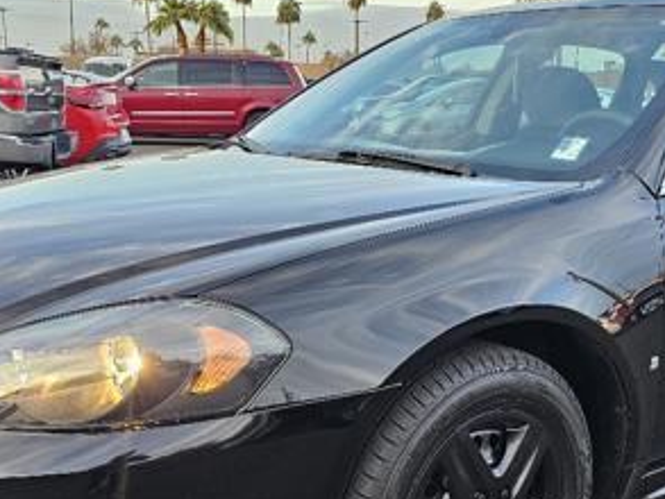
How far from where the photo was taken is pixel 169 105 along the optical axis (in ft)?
58.1

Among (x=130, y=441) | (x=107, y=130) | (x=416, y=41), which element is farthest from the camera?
(x=107, y=130)

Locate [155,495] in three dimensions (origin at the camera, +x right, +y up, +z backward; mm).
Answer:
(-314, -436, -1869)

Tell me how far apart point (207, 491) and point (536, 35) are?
2028 millimetres

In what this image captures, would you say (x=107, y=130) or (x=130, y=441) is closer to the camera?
(x=130, y=441)

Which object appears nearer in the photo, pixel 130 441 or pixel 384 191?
pixel 130 441

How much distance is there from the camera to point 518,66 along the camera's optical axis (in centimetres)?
329

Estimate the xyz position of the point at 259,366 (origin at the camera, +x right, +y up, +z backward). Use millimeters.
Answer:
(-134, -217, -1966)

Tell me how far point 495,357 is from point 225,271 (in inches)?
24.7

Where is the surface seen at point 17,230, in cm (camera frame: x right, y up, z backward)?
(-73, 4, -252)

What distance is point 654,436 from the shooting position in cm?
267

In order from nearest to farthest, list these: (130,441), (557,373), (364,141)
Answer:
(130,441) < (557,373) < (364,141)

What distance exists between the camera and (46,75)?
9.03 meters

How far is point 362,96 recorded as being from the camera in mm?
3587

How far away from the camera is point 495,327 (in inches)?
91.2

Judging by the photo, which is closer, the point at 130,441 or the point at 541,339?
the point at 130,441

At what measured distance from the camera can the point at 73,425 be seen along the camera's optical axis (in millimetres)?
1872

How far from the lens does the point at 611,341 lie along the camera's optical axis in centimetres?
247

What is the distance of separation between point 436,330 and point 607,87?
1152mm

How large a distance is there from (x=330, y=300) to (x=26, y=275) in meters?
0.63

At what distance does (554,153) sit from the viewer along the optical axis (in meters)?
2.80

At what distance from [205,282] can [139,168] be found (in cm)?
128

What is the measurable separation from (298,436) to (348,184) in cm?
91
